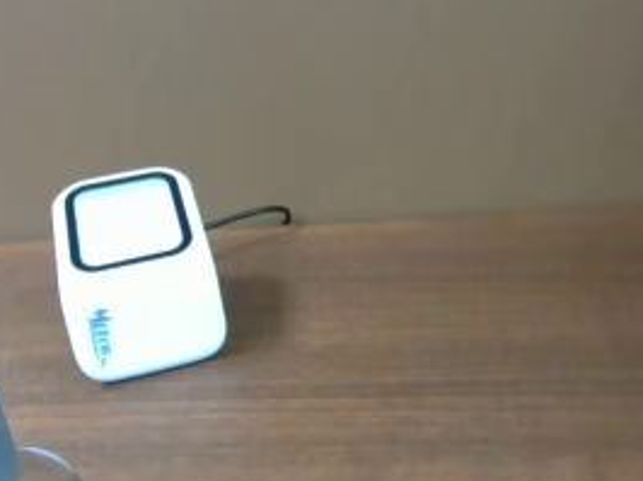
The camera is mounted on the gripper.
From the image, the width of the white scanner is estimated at 0.086 m.
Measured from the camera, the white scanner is 0.450 m away.
